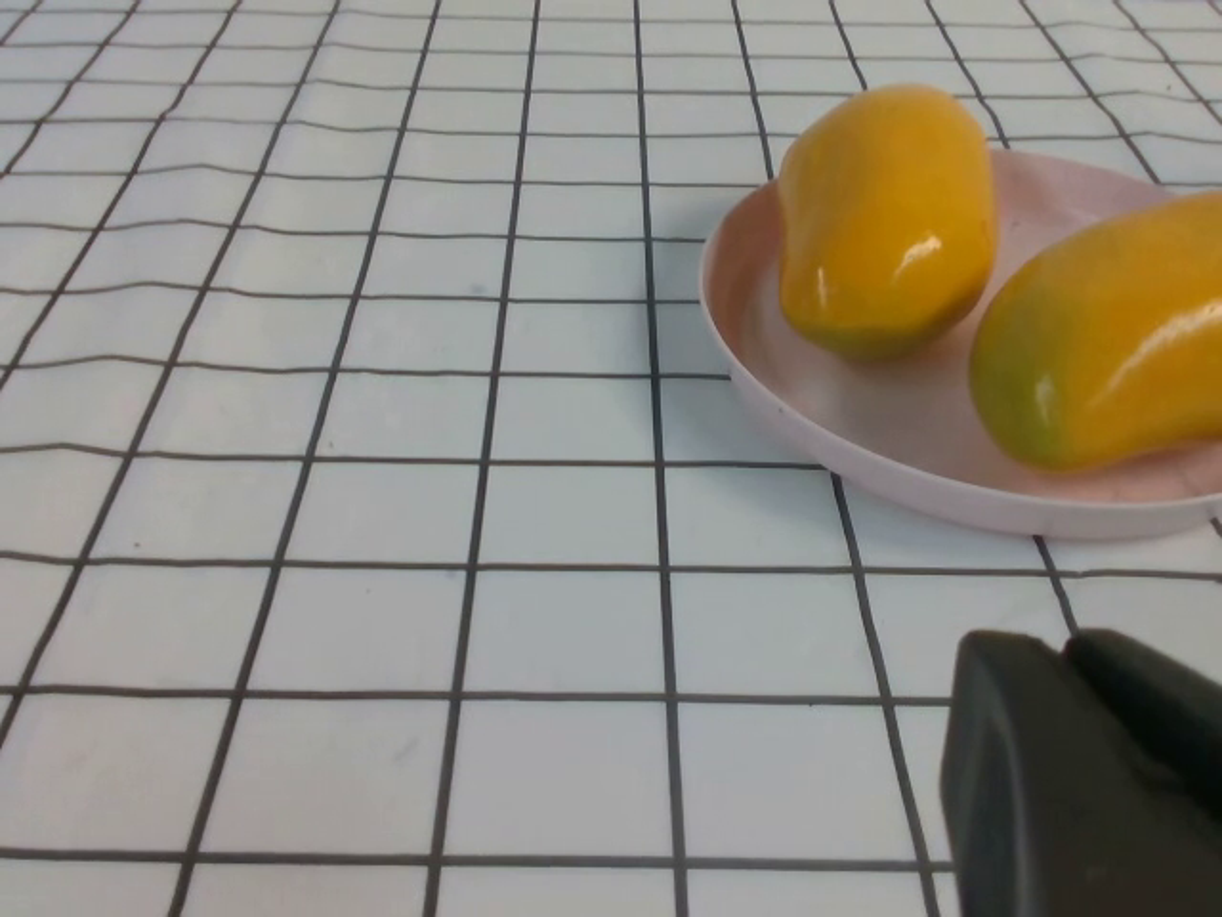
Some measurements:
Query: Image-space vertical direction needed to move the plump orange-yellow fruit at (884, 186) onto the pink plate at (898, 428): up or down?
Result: down
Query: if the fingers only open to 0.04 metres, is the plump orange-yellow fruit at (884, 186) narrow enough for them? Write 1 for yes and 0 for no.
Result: 0
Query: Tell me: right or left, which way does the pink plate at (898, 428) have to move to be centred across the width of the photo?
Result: left
